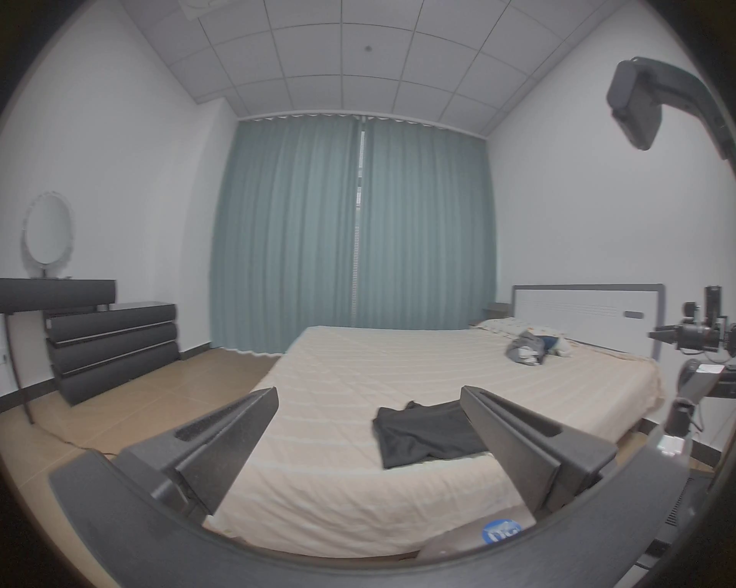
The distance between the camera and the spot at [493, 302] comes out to 2.1 metres.
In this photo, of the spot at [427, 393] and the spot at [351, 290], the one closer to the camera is the spot at [427, 393].
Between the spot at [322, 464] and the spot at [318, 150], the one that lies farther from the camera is the spot at [318, 150].
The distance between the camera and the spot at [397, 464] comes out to 0.3 metres.
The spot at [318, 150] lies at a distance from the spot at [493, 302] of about 2.7 metres.
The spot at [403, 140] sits 2.0 metres from the camera.
